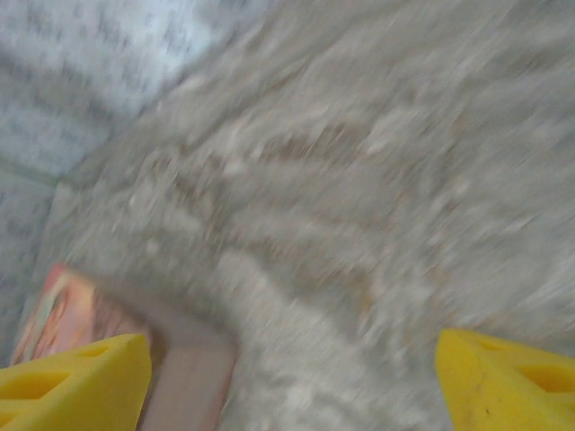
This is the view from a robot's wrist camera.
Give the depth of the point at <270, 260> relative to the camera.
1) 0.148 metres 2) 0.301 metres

2

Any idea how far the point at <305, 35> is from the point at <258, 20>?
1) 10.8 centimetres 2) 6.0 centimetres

1

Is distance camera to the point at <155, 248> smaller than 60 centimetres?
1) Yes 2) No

1

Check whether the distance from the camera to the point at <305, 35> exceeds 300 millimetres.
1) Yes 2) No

1

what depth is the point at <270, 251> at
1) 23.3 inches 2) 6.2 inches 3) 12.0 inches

3

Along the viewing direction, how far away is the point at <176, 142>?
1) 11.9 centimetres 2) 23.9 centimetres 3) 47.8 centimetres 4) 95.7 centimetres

3

